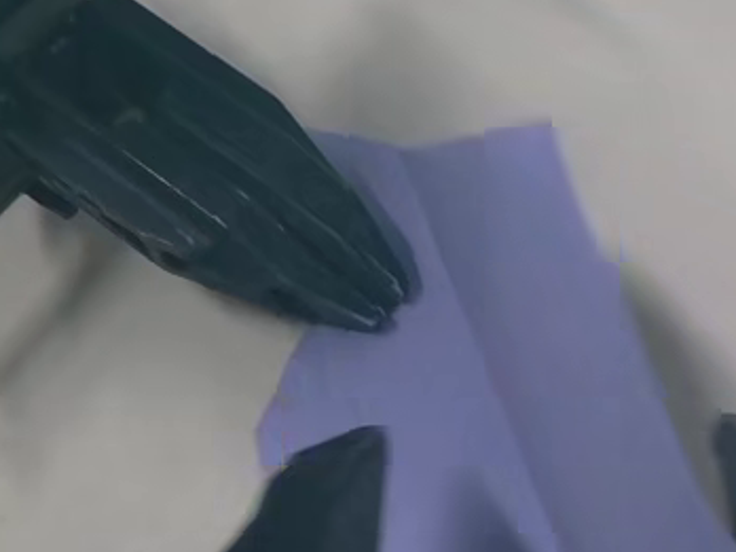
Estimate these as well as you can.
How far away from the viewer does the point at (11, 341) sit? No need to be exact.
18 centimetres
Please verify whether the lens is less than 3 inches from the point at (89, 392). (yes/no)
no
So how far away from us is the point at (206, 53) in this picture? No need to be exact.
15 centimetres
